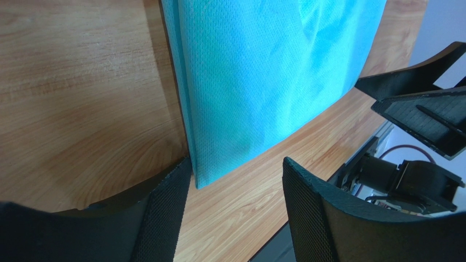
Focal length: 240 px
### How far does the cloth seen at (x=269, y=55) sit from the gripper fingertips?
2.8 inches

